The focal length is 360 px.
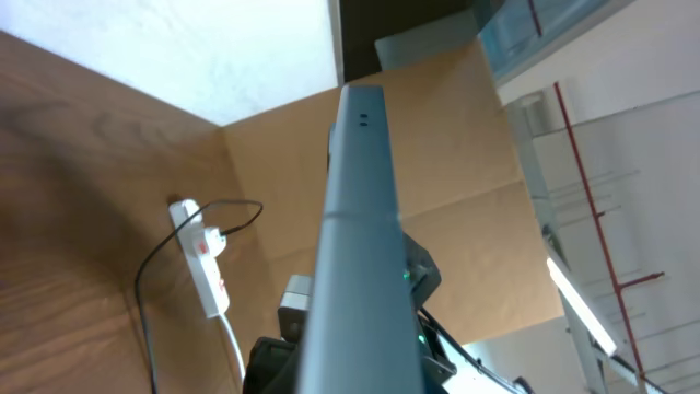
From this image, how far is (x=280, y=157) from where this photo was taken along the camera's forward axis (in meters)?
1.03

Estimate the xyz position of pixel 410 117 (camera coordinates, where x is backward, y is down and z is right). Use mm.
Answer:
(-1001, -224, 162)

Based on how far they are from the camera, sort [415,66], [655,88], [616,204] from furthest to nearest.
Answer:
[616,204] → [655,88] → [415,66]

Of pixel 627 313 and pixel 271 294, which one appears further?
pixel 627 313

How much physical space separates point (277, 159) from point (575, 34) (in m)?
1.31

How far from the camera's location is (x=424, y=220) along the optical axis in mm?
1014

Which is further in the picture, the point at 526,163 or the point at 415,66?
the point at 526,163

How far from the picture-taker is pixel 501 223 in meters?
1.01

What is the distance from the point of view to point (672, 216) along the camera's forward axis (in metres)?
2.83

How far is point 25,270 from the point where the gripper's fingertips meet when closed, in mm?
372

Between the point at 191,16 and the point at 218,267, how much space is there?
461 mm

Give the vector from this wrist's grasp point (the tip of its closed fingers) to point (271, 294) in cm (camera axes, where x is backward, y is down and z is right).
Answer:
(-90.8, 24.2, -22.9)

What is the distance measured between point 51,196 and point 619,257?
3791mm

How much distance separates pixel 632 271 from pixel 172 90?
12.317 feet

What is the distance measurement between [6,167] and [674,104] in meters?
3.43

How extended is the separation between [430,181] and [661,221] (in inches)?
121.36

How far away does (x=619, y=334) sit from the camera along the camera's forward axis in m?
3.04

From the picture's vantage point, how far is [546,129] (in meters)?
3.30

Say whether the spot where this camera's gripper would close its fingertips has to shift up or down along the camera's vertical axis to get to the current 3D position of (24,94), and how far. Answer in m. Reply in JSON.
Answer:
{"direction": "up", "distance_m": 0.144}

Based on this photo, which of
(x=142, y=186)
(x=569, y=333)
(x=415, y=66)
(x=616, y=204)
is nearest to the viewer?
(x=142, y=186)

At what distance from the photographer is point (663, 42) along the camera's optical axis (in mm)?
2142

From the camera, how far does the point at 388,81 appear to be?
3.284 feet

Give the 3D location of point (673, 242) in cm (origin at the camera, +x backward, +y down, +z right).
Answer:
(-291.0, 37.2, 264.9)

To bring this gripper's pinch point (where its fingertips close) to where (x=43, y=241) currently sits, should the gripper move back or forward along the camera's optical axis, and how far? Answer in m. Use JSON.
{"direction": "forward", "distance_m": 0.248}

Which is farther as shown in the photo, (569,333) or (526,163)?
(569,333)

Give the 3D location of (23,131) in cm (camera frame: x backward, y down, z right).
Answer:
(-36.1, -6.7, -33.8)

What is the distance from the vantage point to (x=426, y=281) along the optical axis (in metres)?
0.29
